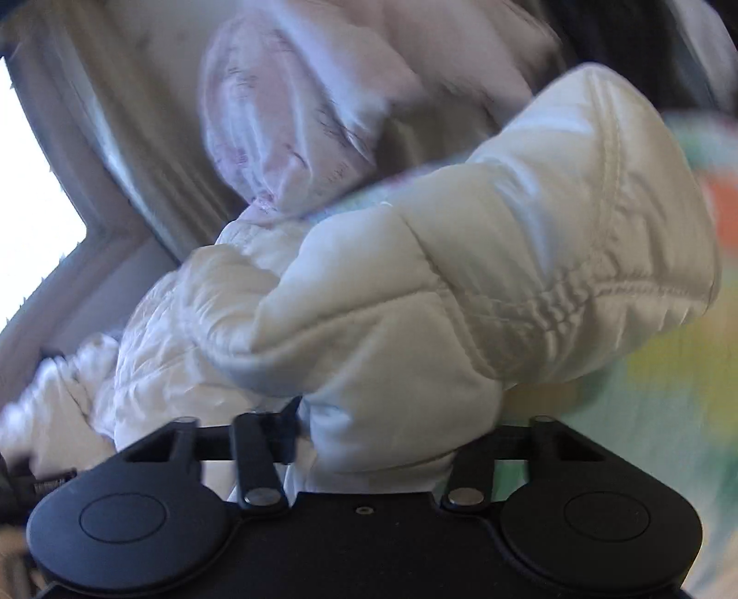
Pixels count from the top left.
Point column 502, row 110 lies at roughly 516 millimeters from the camera.
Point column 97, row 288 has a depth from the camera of 1017 millimeters.
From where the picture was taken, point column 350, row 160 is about 598 millimeters away.
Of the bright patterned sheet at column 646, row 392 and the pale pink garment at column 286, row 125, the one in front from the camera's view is the bright patterned sheet.
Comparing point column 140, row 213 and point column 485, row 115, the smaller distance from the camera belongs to point column 485, row 115.
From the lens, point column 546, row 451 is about 71 millimeters away.
